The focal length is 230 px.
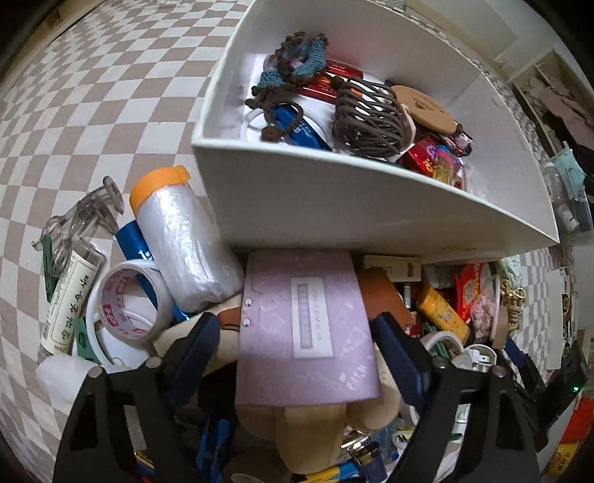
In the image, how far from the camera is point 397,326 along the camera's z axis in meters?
0.092

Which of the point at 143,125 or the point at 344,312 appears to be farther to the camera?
the point at 143,125

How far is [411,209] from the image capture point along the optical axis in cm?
7.3

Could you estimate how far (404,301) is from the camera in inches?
6.30

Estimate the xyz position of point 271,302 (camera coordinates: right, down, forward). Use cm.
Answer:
(-1.2, 2.5, 11.7)

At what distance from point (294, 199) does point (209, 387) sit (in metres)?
0.115

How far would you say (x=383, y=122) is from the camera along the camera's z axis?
15.5 cm

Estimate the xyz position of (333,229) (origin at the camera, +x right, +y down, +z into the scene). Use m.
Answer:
(0.017, -0.011, 0.101)

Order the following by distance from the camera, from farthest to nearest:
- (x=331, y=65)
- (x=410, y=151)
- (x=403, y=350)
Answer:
(x=331, y=65), (x=410, y=151), (x=403, y=350)

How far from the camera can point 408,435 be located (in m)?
0.138

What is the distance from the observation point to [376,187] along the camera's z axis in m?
0.060

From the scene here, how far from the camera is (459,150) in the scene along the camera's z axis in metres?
0.213

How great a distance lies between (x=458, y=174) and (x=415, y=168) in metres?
0.058

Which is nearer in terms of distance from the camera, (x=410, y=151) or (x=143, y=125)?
(x=143, y=125)

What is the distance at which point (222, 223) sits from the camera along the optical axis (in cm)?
9.1

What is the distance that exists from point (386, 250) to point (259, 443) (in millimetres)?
168

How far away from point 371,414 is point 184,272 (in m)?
0.136

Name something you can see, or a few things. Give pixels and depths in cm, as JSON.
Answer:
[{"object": "lilac card", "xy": [307, 327], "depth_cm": 10.7}, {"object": "white box", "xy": [334, 200], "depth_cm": 7.0}]
